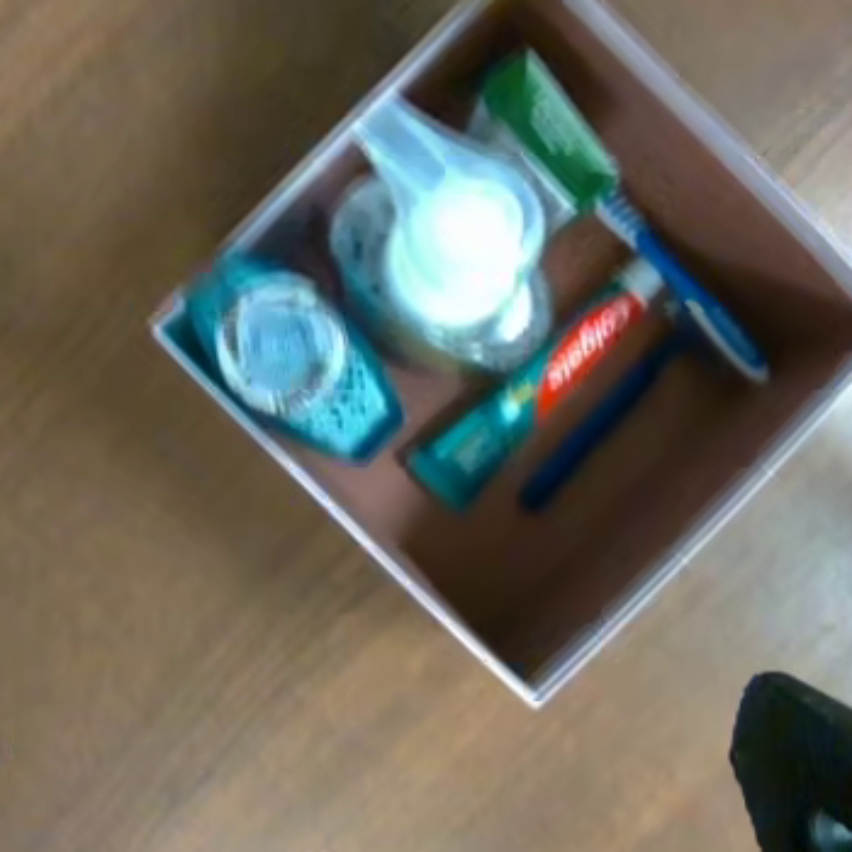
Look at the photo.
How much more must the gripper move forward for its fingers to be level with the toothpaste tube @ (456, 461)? 245 millimetres
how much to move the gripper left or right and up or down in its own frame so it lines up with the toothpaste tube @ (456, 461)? Right 39 millimetres, then down 93 millimetres
